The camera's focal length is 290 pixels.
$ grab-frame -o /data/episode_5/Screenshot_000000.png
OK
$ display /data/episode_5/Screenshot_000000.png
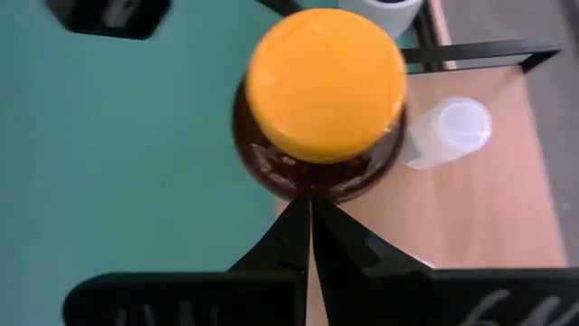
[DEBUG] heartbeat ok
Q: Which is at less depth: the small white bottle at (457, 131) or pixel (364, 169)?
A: Pixel (364, 169)
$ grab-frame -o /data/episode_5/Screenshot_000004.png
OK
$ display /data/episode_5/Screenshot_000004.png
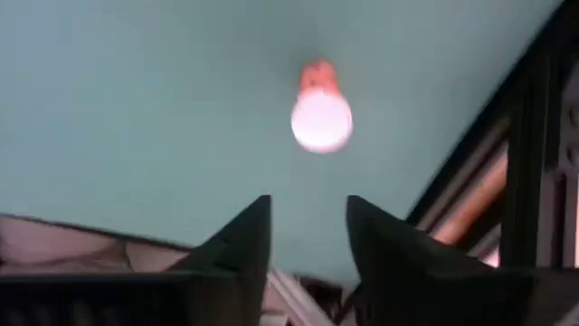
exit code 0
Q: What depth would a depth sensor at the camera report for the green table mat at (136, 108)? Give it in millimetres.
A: 190 millimeters
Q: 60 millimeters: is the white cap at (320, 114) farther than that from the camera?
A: Yep
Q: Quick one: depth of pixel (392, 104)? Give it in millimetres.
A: 176 millimeters
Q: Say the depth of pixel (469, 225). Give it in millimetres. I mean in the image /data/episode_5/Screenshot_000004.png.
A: 221 millimeters
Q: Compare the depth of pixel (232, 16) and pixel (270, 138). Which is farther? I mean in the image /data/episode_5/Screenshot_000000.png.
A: Pixel (232, 16)
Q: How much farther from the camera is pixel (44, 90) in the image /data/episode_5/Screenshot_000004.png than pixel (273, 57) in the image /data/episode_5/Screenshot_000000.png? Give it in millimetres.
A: 109 millimeters
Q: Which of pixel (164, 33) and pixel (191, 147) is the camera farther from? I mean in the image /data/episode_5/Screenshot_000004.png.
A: Pixel (191, 147)
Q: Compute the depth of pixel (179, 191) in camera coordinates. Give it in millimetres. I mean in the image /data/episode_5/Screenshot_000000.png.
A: 367 millimeters
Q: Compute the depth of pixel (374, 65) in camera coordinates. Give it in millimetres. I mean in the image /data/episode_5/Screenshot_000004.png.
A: 163 millimeters
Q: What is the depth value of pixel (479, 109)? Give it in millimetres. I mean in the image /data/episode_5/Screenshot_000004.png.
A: 174 millimeters
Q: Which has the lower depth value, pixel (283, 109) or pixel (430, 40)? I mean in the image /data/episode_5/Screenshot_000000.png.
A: Pixel (283, 109)
